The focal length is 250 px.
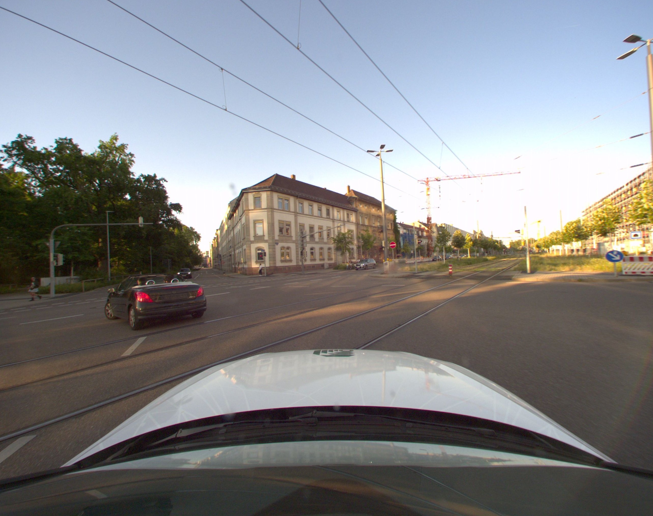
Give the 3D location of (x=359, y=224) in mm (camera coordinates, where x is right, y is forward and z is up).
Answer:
(7313, 54674, 7389)

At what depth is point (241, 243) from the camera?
42261mm

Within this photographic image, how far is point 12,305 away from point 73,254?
880 cm

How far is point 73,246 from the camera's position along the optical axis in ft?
74.8

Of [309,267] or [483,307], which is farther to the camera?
[309,267]

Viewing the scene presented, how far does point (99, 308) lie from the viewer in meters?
11.0

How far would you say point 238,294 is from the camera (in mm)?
13000

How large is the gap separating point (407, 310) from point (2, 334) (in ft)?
35.5

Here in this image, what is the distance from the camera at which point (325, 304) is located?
336 inches

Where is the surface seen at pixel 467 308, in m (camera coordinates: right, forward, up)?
(3.86, 6.71, -1.35)

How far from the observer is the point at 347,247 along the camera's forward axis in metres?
43.3

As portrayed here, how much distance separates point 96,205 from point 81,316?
36067mm

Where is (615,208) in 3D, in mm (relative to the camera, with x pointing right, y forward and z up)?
(27519, 23019, 4614)

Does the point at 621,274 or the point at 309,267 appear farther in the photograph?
the point at 309,267

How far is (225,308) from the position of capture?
8558 millimetres

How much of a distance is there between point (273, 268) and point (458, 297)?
96.5ft

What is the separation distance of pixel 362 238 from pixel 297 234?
15.9 metres

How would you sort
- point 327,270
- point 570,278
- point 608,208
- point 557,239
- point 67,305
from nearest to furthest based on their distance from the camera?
point 570,278, point 67,305, point 608,208, point 327,270, point 557,239

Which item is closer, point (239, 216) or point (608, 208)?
point (608, 208)

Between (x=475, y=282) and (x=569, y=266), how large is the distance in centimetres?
1083

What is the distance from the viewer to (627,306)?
6222mm

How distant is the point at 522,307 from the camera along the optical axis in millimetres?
6611

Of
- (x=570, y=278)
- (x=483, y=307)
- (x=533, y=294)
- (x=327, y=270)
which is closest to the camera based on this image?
(x=483, y=307)
